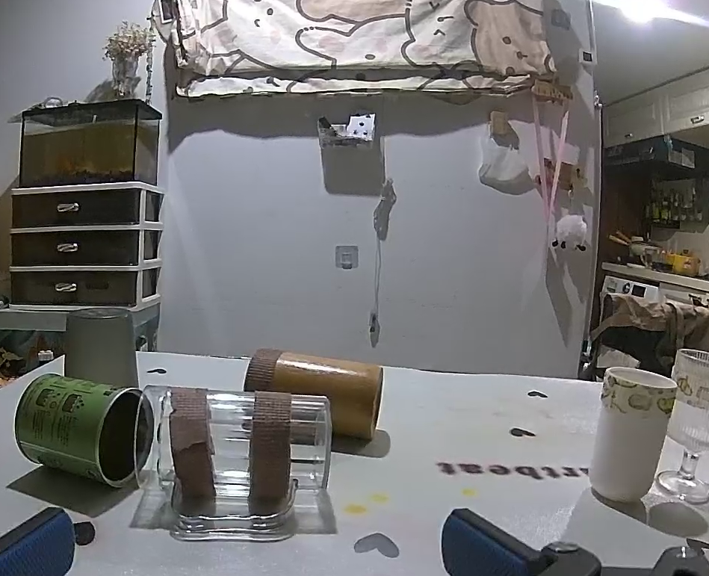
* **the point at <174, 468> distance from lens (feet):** 1.1
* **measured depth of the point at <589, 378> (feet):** 4.7
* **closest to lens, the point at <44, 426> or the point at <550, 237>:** point at <44, 426>
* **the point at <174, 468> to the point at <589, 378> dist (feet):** 4.4
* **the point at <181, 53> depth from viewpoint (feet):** 4.2
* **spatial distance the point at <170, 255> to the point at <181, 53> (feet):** 1.7
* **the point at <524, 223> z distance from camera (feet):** 4.6
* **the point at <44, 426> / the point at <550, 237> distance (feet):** 4.2
